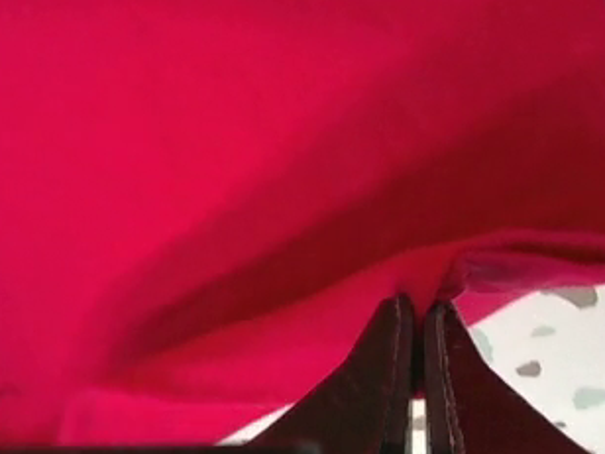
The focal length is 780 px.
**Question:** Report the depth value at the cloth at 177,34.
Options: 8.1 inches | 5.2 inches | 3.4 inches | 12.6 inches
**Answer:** 8.1 inches

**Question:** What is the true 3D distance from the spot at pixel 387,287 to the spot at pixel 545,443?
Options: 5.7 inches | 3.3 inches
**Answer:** 5.7 inches

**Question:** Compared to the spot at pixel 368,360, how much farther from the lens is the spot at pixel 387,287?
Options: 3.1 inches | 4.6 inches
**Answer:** 4.6 inches

